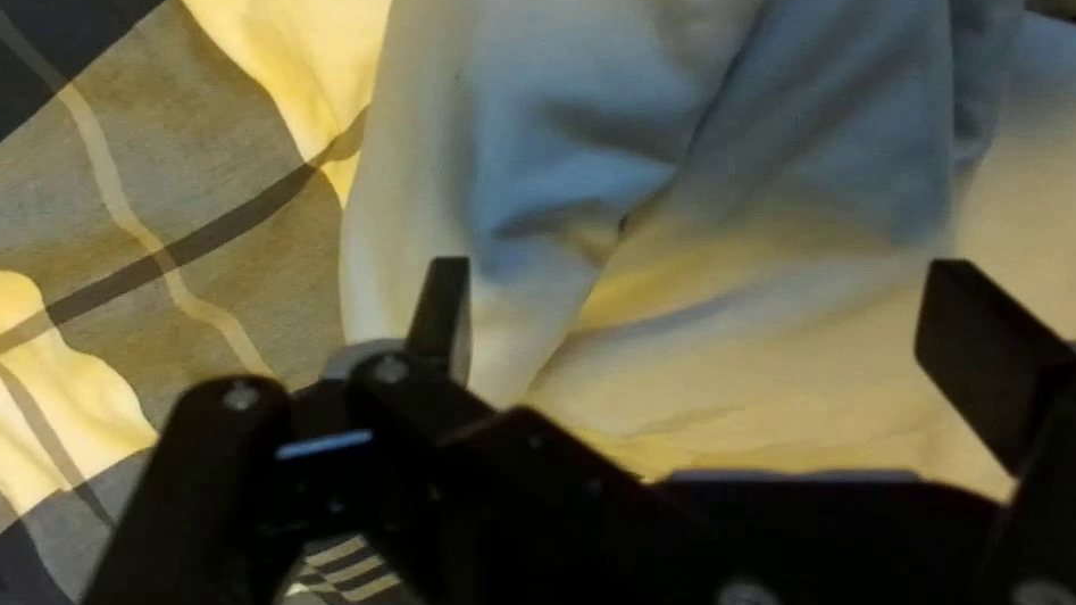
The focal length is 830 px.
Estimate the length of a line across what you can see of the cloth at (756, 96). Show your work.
Real size: about 15.1 cm
Edges: (376, 98), (1000, 95)
Apparent size = sqrt((1000 - 376)^2 + (98 - 95)^2) = 624 px
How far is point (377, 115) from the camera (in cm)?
21.2
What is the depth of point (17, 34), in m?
0.315
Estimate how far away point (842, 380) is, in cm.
24.4
